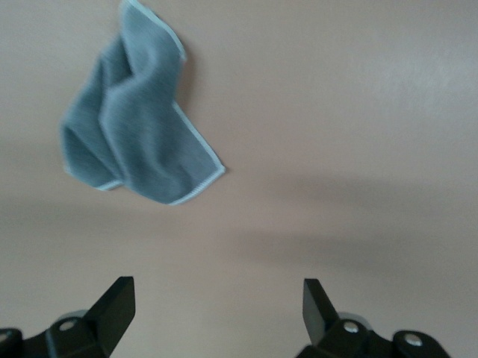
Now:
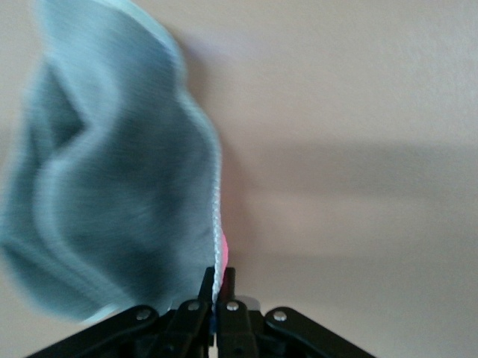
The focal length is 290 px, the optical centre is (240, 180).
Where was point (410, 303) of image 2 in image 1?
[300, 190]
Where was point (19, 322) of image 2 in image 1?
[75, 198]
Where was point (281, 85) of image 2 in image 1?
[234, 66]
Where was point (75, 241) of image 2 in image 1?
[122, 138]
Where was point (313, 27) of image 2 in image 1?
[250, 38]
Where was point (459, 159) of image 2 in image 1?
[322, 110]
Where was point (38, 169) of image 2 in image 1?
[101, 102]
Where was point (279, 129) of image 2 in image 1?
[232, 88]
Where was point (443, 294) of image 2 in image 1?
[317, 185]
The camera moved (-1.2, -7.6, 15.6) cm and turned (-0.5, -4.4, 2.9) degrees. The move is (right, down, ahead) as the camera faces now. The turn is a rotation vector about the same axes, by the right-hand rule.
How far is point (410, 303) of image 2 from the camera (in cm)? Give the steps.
Same point in image 1: (300, 190)
Lens distortion: small
With the camera's turn undone = (300, 190) rotated by (0.5, 4.4, -2.9) degrees = (324, 184)
Disparity in y = 184 − 303 = -119 px
Pixels from centre = 184 − 180 = 4 px
Depth = (focal length × move down − pixels from centre × move ahead) ÷ disparity = (290 × (-7.6) − 4 × 15.6) ÷ (-119) = (-2204 − 62.4) ÷ (-119) = -2266.4 ÷ (-119) = 19.0 cm
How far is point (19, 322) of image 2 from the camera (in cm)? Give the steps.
Same point in image 1: (75, 198)
Lens distortion: small
With the camera's turn undone = (75, 198) rotated by (0.5, 4.4, -2.9) degrees = (104, 202)
Disparity in y = 202 − 322 = -120 px
Pixels from centre = 202 − 180 = 22 px
Depth = (focal length × move down − pixels from centre × move ahead) ÷ disparity = (290 × (-7.6) − 22 × 15.6) ÷ (-120) = (-2204 − 343.2) ÷ (-120) = -2547.2 ÷ (-120) = 21.2 cm
